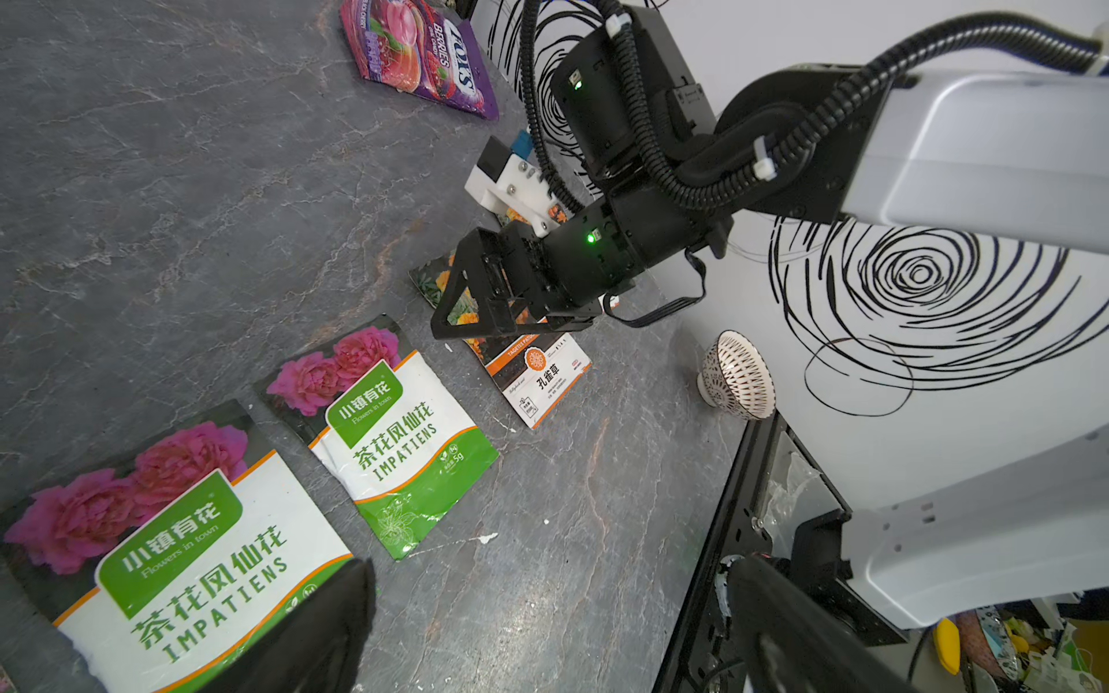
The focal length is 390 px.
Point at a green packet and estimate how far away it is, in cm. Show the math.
Position in the image: (360, 395)
Edge pixels: (316, 345), (450, 507)
Size in the image = √((450 − 316)² + (507 − 345)²) = 210 px
True size ≈ 14.8 cm
Distance = focal length × true size / size in the image = 390 × 14.8 / 210 = 27.5 cm
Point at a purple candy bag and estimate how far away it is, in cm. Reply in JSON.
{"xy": [417, 53], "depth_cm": 43.0}
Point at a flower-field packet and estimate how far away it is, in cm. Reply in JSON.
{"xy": [167, 554], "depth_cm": 20.0}
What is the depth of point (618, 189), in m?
0.247
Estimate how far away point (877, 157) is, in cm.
17.0
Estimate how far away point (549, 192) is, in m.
0.293
